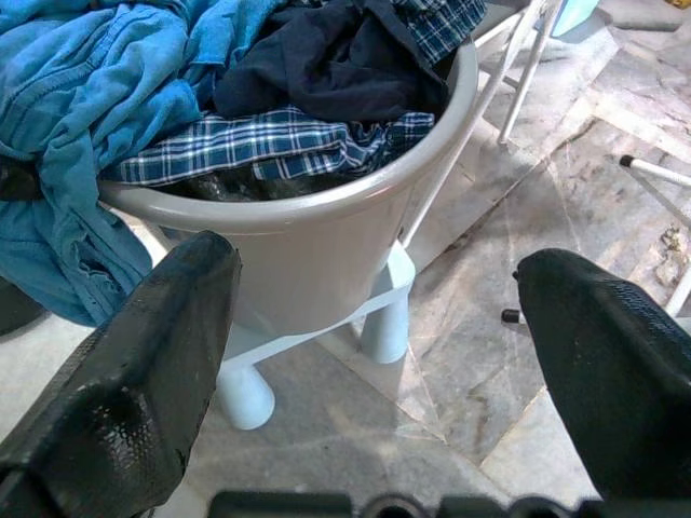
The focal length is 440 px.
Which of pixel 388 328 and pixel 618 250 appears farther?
pixel 618 250

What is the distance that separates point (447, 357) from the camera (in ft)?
2.703

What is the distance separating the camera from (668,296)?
2.975 ft

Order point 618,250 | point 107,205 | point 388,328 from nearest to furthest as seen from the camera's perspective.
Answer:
point 107,205
point 388,328
point 618,250

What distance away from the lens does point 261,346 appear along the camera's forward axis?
54.0cm

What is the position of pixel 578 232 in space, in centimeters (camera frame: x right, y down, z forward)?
(52.1, -4.7, 98.6)

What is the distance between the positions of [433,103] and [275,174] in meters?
0.133

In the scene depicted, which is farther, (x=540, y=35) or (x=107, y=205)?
(x=540, y=35)

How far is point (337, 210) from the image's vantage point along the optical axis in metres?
0.257

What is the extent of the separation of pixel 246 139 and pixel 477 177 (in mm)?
883

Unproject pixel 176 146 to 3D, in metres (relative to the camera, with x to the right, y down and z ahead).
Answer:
(-0.100, -0.063, 0.259)

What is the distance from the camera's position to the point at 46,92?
0.231 m

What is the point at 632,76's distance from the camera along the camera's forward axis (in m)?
1.268

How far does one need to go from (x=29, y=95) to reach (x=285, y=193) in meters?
0.141

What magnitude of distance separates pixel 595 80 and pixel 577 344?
1443mm

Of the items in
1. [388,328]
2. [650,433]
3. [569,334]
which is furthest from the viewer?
[388,328]

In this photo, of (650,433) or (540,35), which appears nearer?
(650,433)

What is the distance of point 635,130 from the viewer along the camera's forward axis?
45.67 inches

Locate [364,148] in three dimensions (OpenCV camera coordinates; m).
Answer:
(0.012, -0.068, 0.282)

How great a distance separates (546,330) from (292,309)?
36.0 cm

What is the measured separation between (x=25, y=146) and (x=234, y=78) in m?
0.118

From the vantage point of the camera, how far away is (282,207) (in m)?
0.249

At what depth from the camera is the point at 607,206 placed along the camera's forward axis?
1026mm
